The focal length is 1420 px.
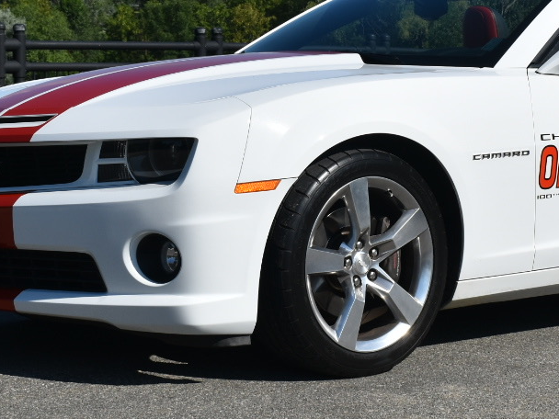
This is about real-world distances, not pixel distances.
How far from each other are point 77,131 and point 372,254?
3.54 ft

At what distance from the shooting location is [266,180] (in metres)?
4.65

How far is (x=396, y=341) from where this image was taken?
501cm

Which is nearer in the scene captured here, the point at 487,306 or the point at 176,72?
the point at 176,72

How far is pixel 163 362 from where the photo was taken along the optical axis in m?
5.26

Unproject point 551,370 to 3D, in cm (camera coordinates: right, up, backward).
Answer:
(98, -59, -515)

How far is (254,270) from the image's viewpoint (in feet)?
15.3

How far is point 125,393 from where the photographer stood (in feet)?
15.9

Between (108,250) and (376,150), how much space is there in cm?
98

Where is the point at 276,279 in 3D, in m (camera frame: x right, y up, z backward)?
(-0.01, -0.23, -4.70)

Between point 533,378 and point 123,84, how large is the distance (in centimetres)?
178

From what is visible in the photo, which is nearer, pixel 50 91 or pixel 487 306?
pixel 50 91

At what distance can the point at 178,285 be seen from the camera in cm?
461

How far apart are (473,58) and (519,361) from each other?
3.83ft

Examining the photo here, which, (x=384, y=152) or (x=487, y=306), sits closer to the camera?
(x=384, y=152)

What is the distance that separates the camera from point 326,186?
475cm

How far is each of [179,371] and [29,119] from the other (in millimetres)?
1034

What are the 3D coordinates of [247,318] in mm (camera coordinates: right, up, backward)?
(-101, -352, -4689)

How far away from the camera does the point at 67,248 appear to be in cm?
470

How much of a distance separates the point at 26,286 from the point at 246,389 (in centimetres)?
82

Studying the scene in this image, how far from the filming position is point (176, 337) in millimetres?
5556
